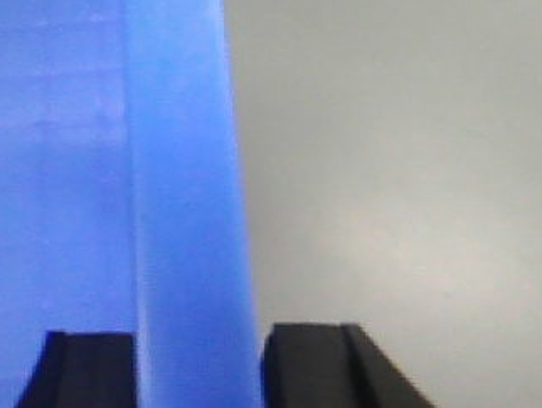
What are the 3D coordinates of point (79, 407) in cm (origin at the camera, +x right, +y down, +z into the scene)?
(-2.0, 2.1, 8.7)

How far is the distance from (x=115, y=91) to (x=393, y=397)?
22.0 centimetres

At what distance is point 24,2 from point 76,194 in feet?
0.26

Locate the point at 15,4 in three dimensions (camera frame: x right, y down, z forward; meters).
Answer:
(-0.096, -0.075, 0.302)

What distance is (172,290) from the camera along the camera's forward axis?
0.09 meters

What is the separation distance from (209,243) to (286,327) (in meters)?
0.04

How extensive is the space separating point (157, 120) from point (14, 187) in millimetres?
202

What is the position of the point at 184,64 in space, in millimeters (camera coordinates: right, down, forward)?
(-10, -16, 96)

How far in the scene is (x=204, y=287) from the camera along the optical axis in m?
0.09

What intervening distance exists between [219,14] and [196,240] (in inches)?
1.33

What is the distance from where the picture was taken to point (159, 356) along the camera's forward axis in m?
0.10

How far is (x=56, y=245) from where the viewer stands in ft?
0.92

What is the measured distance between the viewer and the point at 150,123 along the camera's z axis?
93 mm

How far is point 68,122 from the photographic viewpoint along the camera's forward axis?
29.4cm

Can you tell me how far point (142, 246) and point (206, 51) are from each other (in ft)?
0.08

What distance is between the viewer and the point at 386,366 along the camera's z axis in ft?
0.35

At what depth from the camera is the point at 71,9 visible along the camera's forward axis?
30.8cm

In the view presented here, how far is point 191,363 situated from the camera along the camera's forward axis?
0.10m
